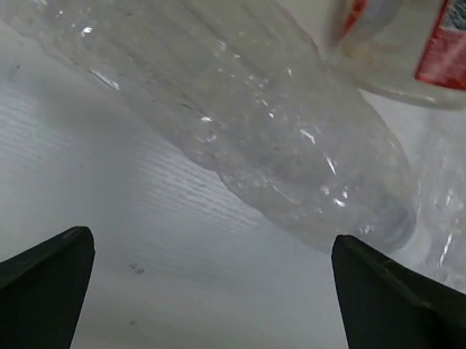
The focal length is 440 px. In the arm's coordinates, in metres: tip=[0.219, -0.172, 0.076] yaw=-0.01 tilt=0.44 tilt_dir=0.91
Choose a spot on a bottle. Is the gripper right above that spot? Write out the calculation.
Bottle: pixel (134, 1)
Spot straight below the gripper: (175, 154)
Gap right in the picture: about -0.013 m
Gap up in the picture: about 0.067 m
Picture right, in the arm's axes = (cos(yaw), sin(yaw)) = (cos(-0.01), sin(-0.01)) = (1.000, -0.010)
Picture up, in the arm's axes = (-sin(yaw), cos(yaw)) = (0.010, 1.000)
Move = gap right * picture right + gap up * picture up = -0.013 * (1.000, -0.010) + 0.067 * (0.010, 1.000) = (-0.012, 0.067) m
Target = tip + move = (0.219, -0.172) + (-0.012, 0.067) = (0.207, -0.105) m
Length of the move = sqrt((-0.012)^2 + 0.067^2) = 0.068 m
Lined up (within 0.02 m)? 0.068 >= 0.02, so no
